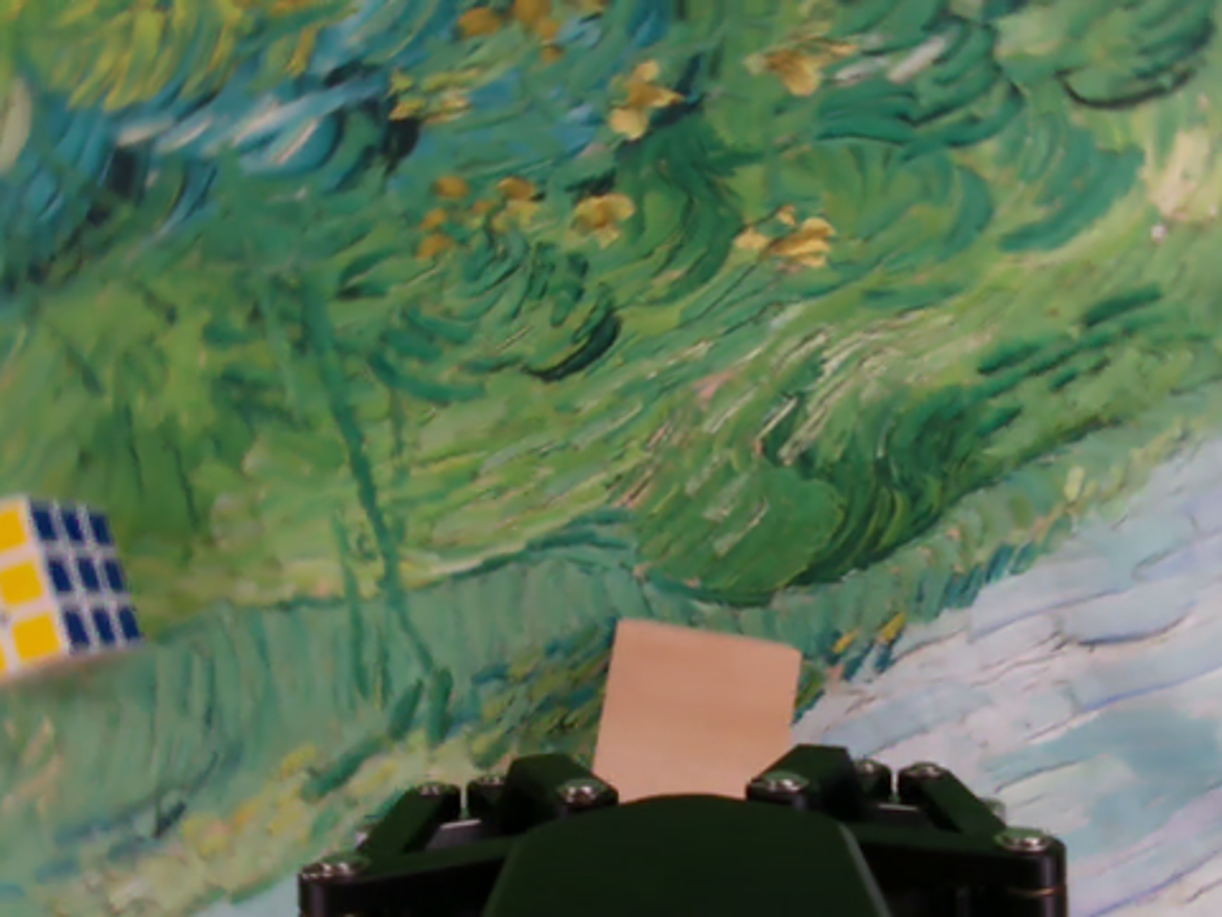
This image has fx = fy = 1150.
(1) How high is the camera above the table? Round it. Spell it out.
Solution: Forty-three centimetres.
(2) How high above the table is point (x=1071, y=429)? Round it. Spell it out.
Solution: Zero centimetres.
